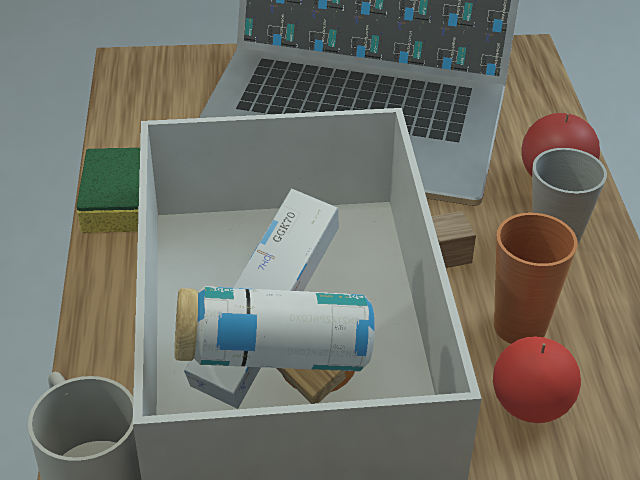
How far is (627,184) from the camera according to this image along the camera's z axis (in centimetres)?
259.2

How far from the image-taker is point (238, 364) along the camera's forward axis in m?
0.866

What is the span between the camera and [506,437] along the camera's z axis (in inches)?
37.64

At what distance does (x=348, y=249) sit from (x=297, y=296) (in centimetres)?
26.4

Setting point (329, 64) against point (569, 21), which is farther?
point (569, 21)

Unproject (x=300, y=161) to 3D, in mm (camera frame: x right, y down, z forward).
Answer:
(-20, -81, 1138)

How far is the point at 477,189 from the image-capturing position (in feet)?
3.903

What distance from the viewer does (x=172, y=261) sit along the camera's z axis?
43.80 inches

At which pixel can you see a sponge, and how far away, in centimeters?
(109, 190), 114.2 centimeters

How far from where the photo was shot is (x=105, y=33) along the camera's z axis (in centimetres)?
306.2

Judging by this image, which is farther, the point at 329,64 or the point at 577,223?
the point at 329,64

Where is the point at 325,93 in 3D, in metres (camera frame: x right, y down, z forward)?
(0.007, -0.175, 1.322)

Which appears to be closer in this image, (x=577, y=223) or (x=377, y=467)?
(x=377, y=467)

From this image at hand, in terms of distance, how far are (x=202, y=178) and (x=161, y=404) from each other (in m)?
0.266

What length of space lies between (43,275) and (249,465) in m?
1.577

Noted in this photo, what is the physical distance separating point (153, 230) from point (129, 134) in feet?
0.780

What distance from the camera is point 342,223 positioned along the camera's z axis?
1.159 metres

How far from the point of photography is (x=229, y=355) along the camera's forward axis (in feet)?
2.803
